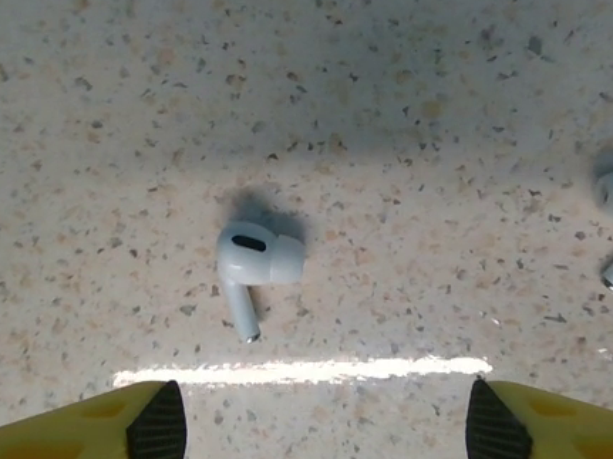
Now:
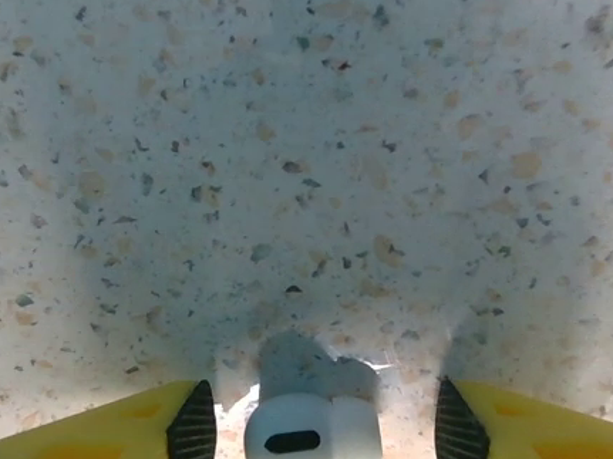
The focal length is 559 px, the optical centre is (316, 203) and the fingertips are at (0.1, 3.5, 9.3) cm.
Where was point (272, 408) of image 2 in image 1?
[240, 225]
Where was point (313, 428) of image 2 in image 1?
[263, 241]
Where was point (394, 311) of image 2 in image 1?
[332, 186]
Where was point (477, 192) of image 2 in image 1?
[399, 119]
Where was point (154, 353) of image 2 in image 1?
[170, 181]
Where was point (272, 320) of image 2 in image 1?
[254, 175]
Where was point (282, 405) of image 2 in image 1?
[246, 224]
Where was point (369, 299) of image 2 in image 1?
[318, 174]
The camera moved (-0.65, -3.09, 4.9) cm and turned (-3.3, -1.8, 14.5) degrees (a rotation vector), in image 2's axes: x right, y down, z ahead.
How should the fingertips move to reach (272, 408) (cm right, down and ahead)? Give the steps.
Same point in image 1: (240, 225)
Lens distortion: small
Without the rotation = (240, 225) rotated by (3.3, 1.8, -14.5) degrees = (262, 209)
Parallax in y = 209 - 408 = -199 px
Pixels from centre = 209 - 203 = 6 px
Depth = (focal length · move down - pixels from centre · move ahead) / parallax = (559 · (-3.09) - 6 · 4.9) / (-199) = (-1727.31 - 29.4) / (-199) = -1756.71 / (-199) = 8.8 cm
Right of the camera = (x - centre x) · depth / focal length = (272 - 316) · 8.8 / 559 = -0.7 cm
Down from the camera = (y - centre y) · depth / focal length = (408 - 203) · 8.8 / 559 = 3.2 cm
Offset = (right, down, depth) - fingertips = (-0.7, 3.2, 8.8) - (0.1, 3.5, 9.3) = (-0.8, -0.3, -0.5) cm
Would the fingertips close on that exact spot? yes
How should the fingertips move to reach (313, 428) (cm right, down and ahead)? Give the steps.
Same point in image 1: (263, 241)
Lens distortion: small
Without the rotation = (263, 241) rotated by (3.3, 1.8, -14.5) degrees = (288, 219)
Parallax in y = 219 - 428 = -209 px
Pixels from centre = 219 - 203 = 16 px
Depth = (focal length · move down - pixels from centre · move ahead) / parallax = (559 · (-3.09) - 16 · 4.9) / (-209) = (-1727.31 - 78.4) / (-209) = -1805.71 / (-209) = 8.6 cm
Right of the camera = (x - centre x) · depth / focal length = (313 - 316) · 8.6 / 559 = 0.0 cm
Down from the camera = (y - centre y) · depth / focal length = (428 - 203) · 8.6 / 559 = 3.5 cm
Offset = (right, down, depth) - fingertips = (0.0, 3.5, 8.6) - (0.1, 3.5, 9.3) = (-0.1, 0.0, -0.7) cm
Would the fingertips close on that exact spot? yes
